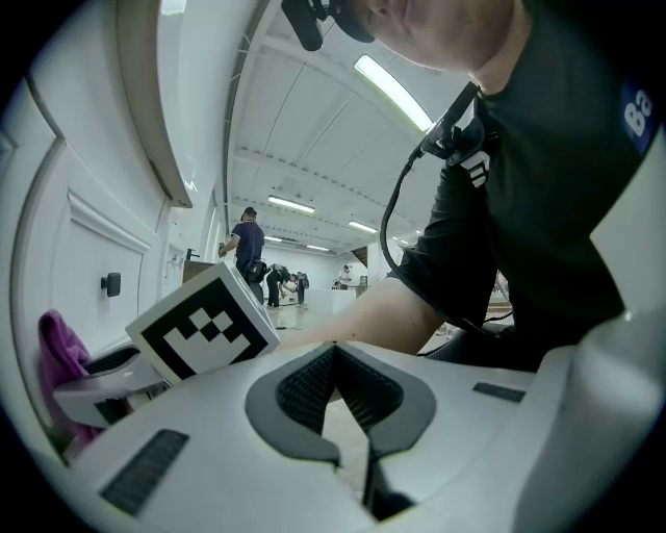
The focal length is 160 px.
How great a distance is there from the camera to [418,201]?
3454mm

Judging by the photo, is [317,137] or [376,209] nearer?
[317,137]

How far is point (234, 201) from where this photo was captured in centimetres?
309.8

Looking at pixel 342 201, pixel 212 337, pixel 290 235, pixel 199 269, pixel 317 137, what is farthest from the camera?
pixel 290 235

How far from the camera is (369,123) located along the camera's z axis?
1707 millimetres

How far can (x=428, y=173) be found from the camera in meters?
2.52

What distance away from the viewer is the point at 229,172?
6.967ft

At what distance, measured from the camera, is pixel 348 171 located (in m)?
2.63

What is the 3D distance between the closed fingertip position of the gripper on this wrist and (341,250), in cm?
486.2

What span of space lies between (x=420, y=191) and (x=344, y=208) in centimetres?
183.9

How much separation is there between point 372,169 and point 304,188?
4.597 feet

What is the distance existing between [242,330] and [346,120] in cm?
257.9

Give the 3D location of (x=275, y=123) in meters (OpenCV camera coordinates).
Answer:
(-0.817, -1.959, 1.644)

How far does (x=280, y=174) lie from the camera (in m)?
2.57

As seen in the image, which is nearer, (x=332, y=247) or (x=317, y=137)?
(x=317, y=137)

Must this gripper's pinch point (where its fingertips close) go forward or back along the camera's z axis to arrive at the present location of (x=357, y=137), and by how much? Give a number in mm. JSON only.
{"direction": "forward", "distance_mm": 1849}

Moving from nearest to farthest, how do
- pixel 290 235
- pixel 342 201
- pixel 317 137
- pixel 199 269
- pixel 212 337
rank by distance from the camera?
pixel 212 337
pixel 199 269
pixel 317 137
pixel 342 201
pixel 290 235

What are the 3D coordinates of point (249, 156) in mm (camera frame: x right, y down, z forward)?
(-1354, -1728, 2017)

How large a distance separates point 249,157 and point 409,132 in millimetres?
2380

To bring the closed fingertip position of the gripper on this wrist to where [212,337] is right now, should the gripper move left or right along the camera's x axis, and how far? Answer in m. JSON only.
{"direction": "left", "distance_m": 0.079}

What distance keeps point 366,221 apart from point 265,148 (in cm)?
318.7

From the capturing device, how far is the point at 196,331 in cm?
6.7

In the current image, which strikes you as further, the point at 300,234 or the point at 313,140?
the point at 300,234

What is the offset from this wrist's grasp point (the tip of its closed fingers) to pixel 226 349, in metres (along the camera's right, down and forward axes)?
(-0.073, -0.003, -0.033)

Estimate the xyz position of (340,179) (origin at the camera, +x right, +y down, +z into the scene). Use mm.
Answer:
(122, -1688, 2856)

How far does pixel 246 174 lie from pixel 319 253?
9.601 ft

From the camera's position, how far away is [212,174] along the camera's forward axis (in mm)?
1673
